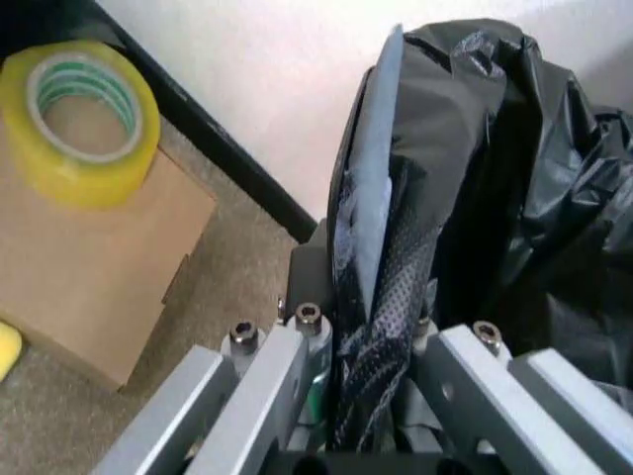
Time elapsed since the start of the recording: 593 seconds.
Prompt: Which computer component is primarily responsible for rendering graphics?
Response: The graphics processing unit (GPU)

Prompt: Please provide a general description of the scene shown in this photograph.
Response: Metallic gripper fingers extend from the bottom of the view towards a crumpled black plastic bag on the right. On the left, a roll of yellow tape rests on a piece of brown cardboard. A pale surface with a dark edge fills the upper part of the scene.

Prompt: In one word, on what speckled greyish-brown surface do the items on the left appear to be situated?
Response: Floor

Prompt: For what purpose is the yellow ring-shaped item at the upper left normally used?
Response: It is adhesive tape, normally used for sealing packages or sticking things together.

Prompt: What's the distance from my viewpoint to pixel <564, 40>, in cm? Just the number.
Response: 27.6

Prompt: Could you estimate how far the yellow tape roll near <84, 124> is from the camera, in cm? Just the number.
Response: 31.8

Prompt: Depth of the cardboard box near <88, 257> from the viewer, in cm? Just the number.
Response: 29.5

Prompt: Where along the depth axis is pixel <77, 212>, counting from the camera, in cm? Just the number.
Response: 29.9

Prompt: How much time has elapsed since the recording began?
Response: 593 seconds

